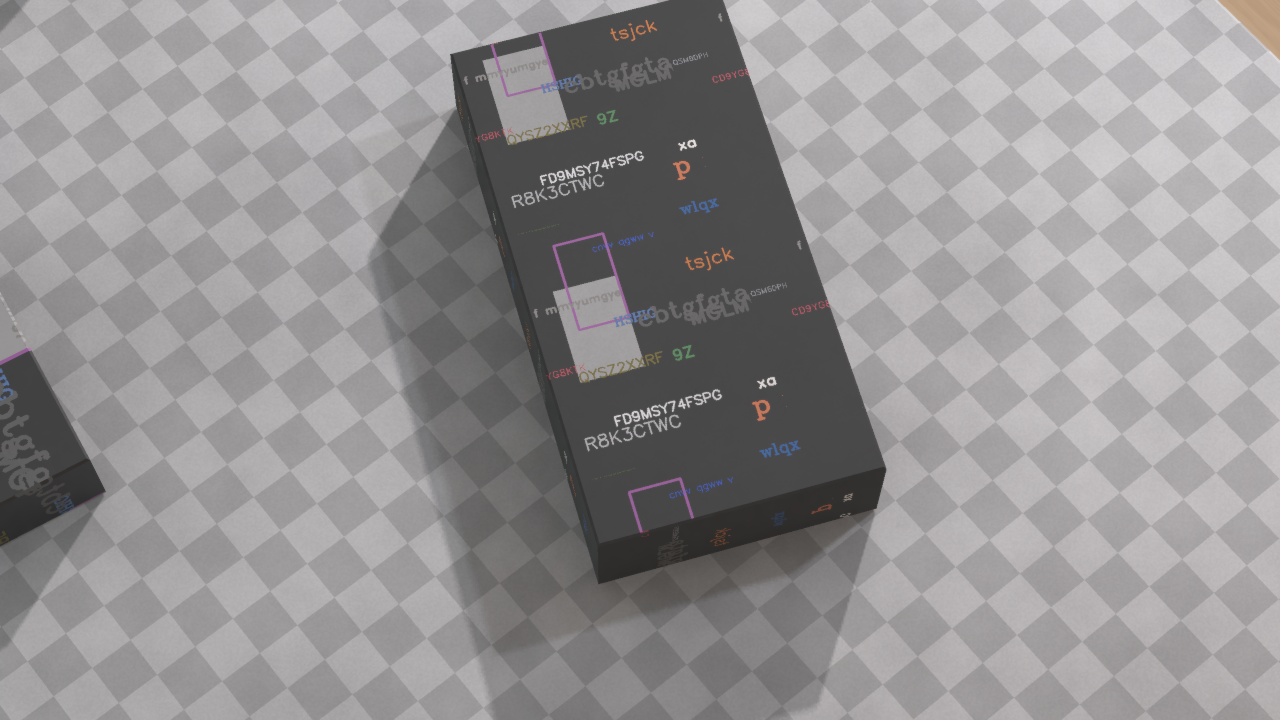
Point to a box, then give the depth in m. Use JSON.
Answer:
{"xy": [664, 286], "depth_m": 0.818}

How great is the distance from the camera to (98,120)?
87.9 centimetres

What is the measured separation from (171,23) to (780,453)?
0.862 feet

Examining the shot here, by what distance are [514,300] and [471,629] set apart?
109mm

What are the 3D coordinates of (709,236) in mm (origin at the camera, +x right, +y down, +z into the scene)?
(22, -38, 825)

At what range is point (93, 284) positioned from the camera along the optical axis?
856mm

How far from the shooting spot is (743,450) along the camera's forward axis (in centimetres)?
79.6

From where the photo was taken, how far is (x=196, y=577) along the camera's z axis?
0.817m

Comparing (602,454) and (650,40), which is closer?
(602,454)

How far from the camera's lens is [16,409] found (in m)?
0.807

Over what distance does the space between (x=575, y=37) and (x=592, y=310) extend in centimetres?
9.6

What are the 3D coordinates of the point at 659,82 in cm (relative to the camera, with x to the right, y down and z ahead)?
(0.6, -8.8, 84.6)

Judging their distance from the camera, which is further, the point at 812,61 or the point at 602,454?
the point at 812,61

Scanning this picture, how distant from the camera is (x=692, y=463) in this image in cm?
79.5

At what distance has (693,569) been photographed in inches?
32.24

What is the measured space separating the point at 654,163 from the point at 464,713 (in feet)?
0.592

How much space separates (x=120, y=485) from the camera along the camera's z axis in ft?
2.718
